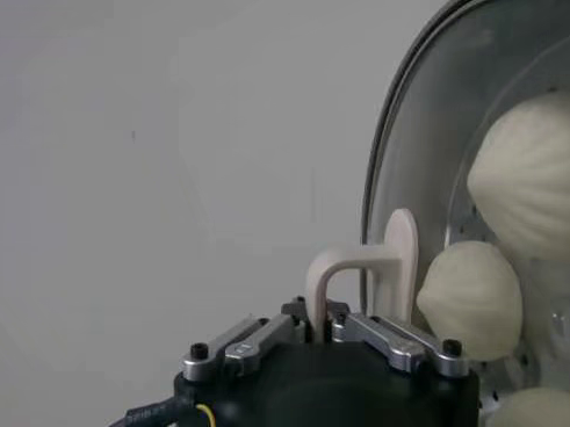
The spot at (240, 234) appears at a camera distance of 48.8 centimeters.
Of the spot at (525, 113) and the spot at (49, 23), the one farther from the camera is the spot at (49, 23).
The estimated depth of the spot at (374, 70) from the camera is 46.8 centimeters.
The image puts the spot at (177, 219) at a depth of 48.4 centimeters.
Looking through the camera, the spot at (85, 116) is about 47.6 centimeters away.
